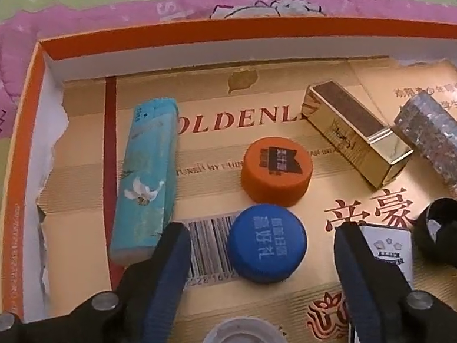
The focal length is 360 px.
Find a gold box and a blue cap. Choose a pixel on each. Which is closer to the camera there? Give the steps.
Gold box: at (365, 141), depth ≈ 15.9 cm
Blue cap: at (267, 242), depth ≈ 12.7 cm
Compare the depths: 12.7 < 15.9
Answer: blue cap
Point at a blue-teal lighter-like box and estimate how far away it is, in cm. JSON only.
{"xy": [149, 176], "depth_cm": 13.6}
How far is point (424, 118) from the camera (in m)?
0.175
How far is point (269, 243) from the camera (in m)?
0.127
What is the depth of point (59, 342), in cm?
6.4
